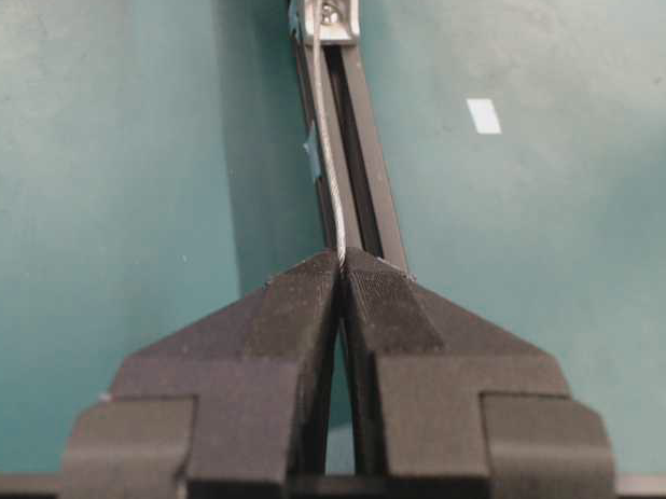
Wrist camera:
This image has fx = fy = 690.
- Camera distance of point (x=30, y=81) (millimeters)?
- 257 mm.
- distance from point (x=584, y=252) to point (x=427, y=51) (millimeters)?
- 109 mm.
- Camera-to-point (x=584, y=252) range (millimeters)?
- 260 mm.
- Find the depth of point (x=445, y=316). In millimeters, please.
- 119 mm.
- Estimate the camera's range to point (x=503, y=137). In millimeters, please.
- 280 mm.
